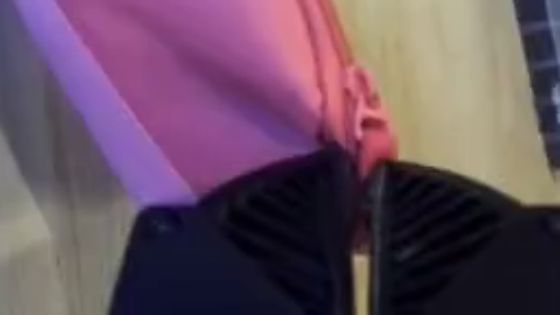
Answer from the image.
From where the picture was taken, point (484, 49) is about forty-seven centimetres away.
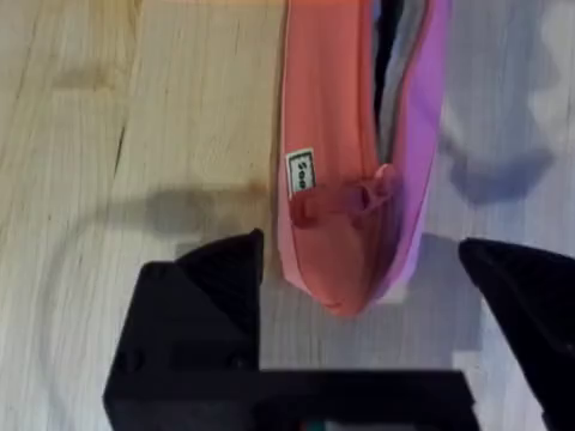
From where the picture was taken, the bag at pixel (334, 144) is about nineteen centimetres away.
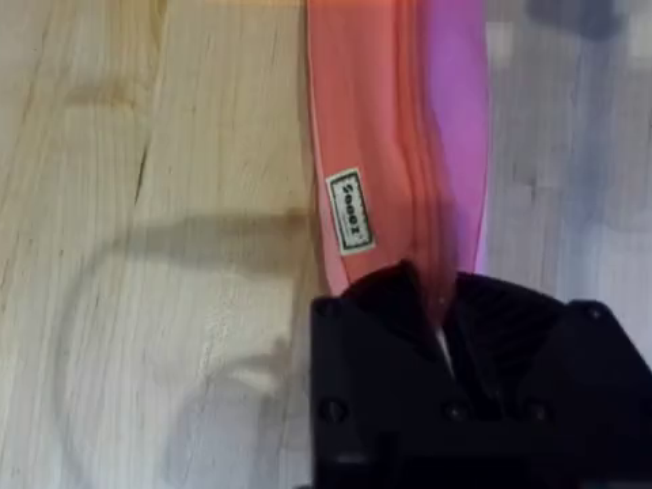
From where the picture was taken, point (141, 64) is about twenty-seven centimetres away.
